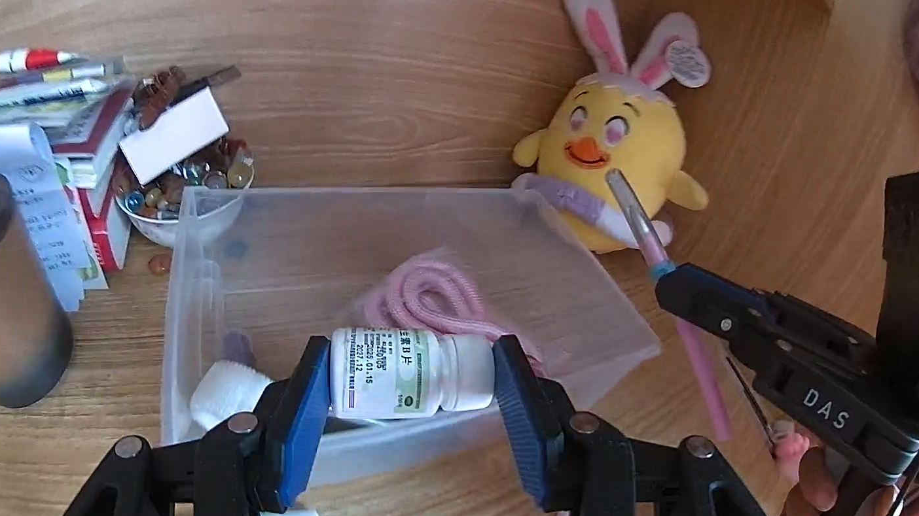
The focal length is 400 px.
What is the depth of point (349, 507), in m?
0.17
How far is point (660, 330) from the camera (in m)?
0.33
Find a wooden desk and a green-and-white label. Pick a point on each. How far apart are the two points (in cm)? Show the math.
Wooden desk: at (415, 97), depth ≈ 35.5 cm
Green-and-white label: at (409, 375), depth ≈ 10.8 cm
Difference across the image ≈ 17.3 cm
Depth difference = 35.5 - 10.8 = 24.7 cm
Total distance = √(difference across the image² + depth difference²) = √(17.3² + 24.7²) = 30.2 cm
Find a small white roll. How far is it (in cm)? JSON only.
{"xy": [229, 395], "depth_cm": 13.6}
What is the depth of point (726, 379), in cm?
29.0
